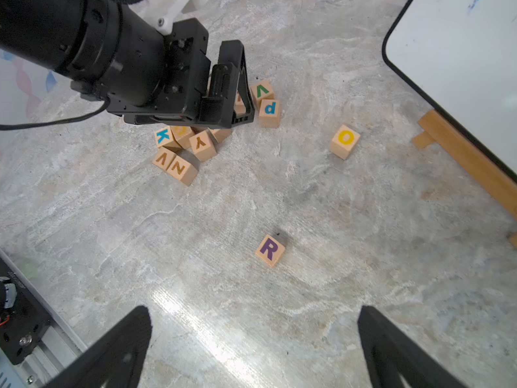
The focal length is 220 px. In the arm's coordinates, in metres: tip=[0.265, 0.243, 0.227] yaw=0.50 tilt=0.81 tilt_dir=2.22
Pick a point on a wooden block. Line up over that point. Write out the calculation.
Wooden block: at (270, 250)
Going straight down, the gripper lands at: (283, 288)
Offset right in the image: about -0.013 m
Offset up in the image: about 0.043 m
Image right, in the arm's axes = (cos(yaw), sin(yaw)) = (cos(0.50), sin(0.50)) = (0.878, 0.479)
Image up, in the arm's axes = (-sin(yaw), cos(yaw)) = (-0.479, 0.878)
Move = offset right * image right + offset up * image up = -0.013 * (0.878, 0.479) + 0.043 * (-0.479, 0.878) = (-0.032, 0.032) m
New position = tip + move = (0.265, 0.243) + (-0.032, 0.032) = (0.233, 0.275) m
Length of the move = sqrt((-0.032)^2 + 0.032^2) = 0.045 m
Already lined up (within 0.02 m)? 0.045 >= 0.02, so no
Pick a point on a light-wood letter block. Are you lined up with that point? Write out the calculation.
Light-wood letter block: at (182, 170)
Going straight down, the gripper lands at: (283, 288)
Offset right in the image: about -0.147 m
Offset up in the image: about 0.157 m
Image right, in the arm's axes = (cos(yaw), sin(yaw)) = (cos(0.50), sin(0.50)) = (0.878, 0.479)
Image up, in the arm's axes = (-sin(yaw), cos(yaw)) = (-0.479, 0.878)
Move = offset right * image right + offset up * image up = -0.147 * (0.878, 0.479) + 0.157 * (-0.479, 0.878) = (-0.204, 0.067) m
New position = tip + move = (0.265, 0.243) + (-0.204, 0.067) = (0.061, 0.310) m
Length of the move = sqrt((-0.204)^2 + 0.067^2) = 0.215 m
Lined up (within 0.02 m)? 0.215 >= 0.02, so no
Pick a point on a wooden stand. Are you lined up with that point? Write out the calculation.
Wooden stand: at (457, 144)
Going straight down, the gripper lands at: (283, 288)
Offset right in the image: about 0.210 m
Offset up in the image: about 0.151 m
Image right, in the arm's axes = (cos(yaw), sin(yaw)) = (cos(0.50), sin(0.50)) = (0.878, 0.479)
Image up, in the arm's axes = (-sin(yaw), cos(yaw)) = (-0.479, 0.878)
Move = offset right * image right + offset up * image up = 0.210 * (0.878, 0.479) + 0.151 * (-0.479, 0.878) = (0.112, 0.233) m
New position = tip + move = (0.265, 0.243) + (0.112, 0.233) = (0.377, 0.476) m
Length of the move = sqrt(0.112^2 + 0.233^2) = 0.259 m
Lined up (within 0.02 m)? 0.259 >= 0.02, so no
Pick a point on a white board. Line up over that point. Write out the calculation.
White board: at (492, 55)
Going straight down, the gripper lands at: (283, 288)
Offset right in the image: about 0.224 m
Offset up in the image: about 0.215 m
Image right, in the arm's axes = (cos(yaw), sin(yaw)) = (cos(0.50), sin(0.50)) = (0.878, 0.479)
Image up, in the arm's axes = (-sin(yaw), cos(yaw)) = (-0.479, 0.878)
Move = offset right * image right + offset up * image up = 0.224 * (0.878, 0.479) + 0.215 * (-0.479, 0.878) = (0.094, 0.296) m
New position = tip + move = (0.265, 0.243) + (0.094, 0.296) = (0.359, 0.539) m
Length of the move = sqrt(0.094^2 + 0.296^2) = 0.311 m
Already lined up (within 0.02 m)? 0.311 >= 0.02, so no
